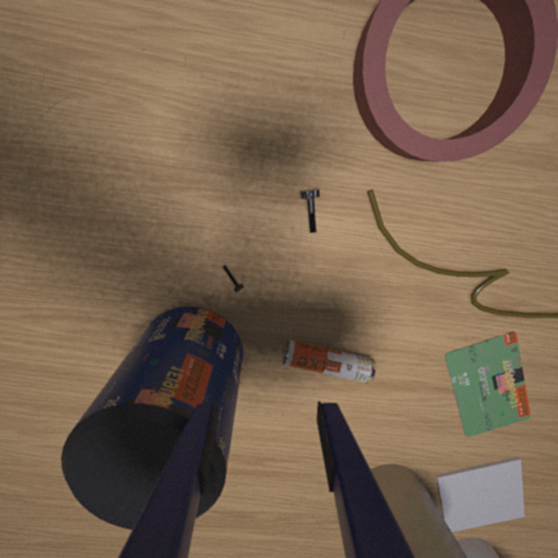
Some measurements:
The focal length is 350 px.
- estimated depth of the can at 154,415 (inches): 5.7
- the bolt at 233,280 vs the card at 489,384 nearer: bolt
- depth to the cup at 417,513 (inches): 9.9
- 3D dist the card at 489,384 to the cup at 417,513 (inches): 4.4
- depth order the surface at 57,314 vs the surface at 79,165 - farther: surface at 57,314
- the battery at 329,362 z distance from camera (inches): 9.6
